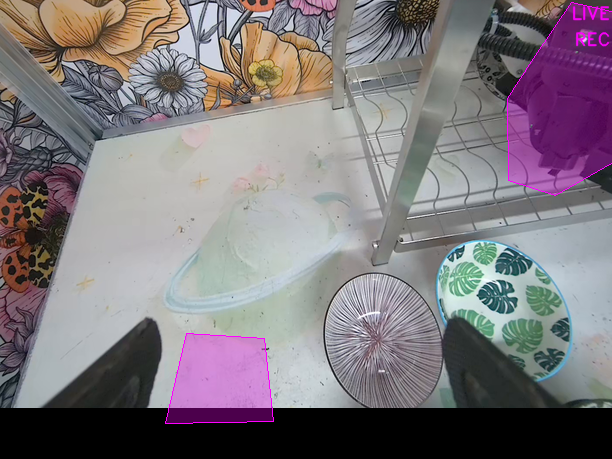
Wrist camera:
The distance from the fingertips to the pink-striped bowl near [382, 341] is 0.274 m.
